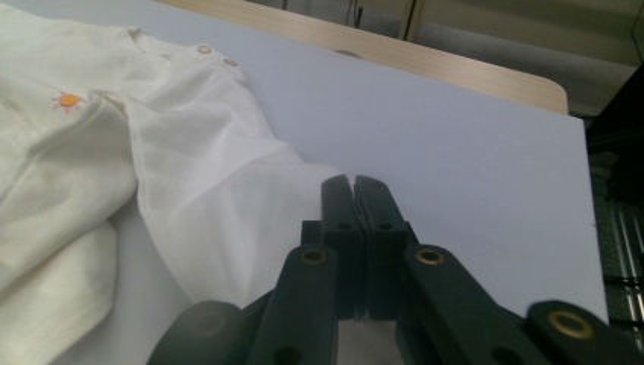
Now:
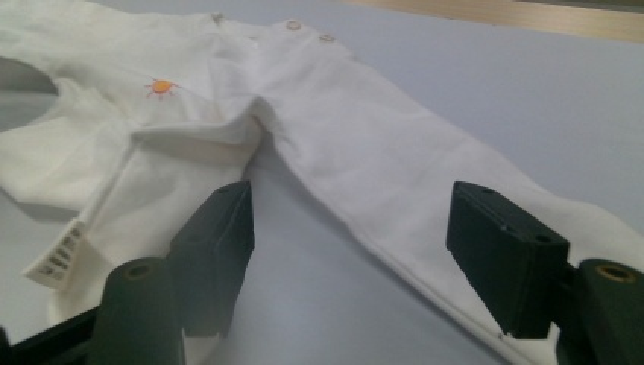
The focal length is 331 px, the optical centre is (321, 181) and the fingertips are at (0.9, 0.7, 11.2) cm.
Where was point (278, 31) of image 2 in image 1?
[189, 53]
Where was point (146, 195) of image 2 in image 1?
[39, 203]
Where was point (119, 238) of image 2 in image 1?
[10, 240]
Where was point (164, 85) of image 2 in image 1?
[72, 100]
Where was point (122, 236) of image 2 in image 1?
[13, 238]
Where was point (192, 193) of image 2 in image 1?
[84, 202]
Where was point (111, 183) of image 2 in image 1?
[4, 193]
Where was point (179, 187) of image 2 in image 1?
[72, 197]
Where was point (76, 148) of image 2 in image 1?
out of view
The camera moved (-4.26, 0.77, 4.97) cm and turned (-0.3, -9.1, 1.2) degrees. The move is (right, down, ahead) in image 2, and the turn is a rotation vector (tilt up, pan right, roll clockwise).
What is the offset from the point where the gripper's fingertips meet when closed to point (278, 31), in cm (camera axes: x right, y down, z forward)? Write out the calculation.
In image 1: (189, 53)
Lens distortion: small
Corrected for the turn = (189, 53) rotated by (0.3, 9.1, -1.2) degrees = (244, 59)
Shift in x = 244 - 278 = -34 px
Pixels from centre = 244 - 321 = -77 px
Depth = (focal length × move right - pixels from centre × move ahead) / shift = (331 × (-4.26) - (-77) × 4.97) / (-34) = (-1410.06 - (-382.69)) / (-34) = -1027.37 / (-34) = 30.2 cm
Right of the camera ≈ -3.9 cm
Down from the camera ≈ -13.9 cm
Offset = (right, down, depth) - fingertips = (-3.9, -13.9, 30.2) - (0.9, 0.7, 11.2) = (-4.8, -14.6, 19.0) cm
Would the fingertips close on that exact spot? no
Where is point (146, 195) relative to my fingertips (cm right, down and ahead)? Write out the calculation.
In image 1: (39, 203)
Lens distortion: small
Corrected for the turn = (39, 203) rotated by (0.3, 9.1, -1.2) degrees = (120, 204)
Shift in x = 120 - 146 = -26 px
Pixels from centre = 120 - 321 = -201 px
Depth = (focal length × move right - pixels from centre × move ahead) / shift = (331 × (-4.26) - (-201) × 4.97) / (-26) = (-1410.06 - (-998.97)) / (-26) = -411.09 / (-26) = 15.8 cm
Right of the camera = (x - centre x) × depth / focal length = (146 - 321) × 15.8 / 331 = -8.4 cm
Down from the camera = (y - centre y) × depth / focal length = (195 - 181) × 15.8 / 331 = 0.7 cm
Offset = (right, down, depth) - fingertips = (-8.4, 0.7, 15.8) - (0.9, 0.7, 11.2) = (-9.3, 0.0, 4.6) cm
Would the fingertips close on that exact spot? no
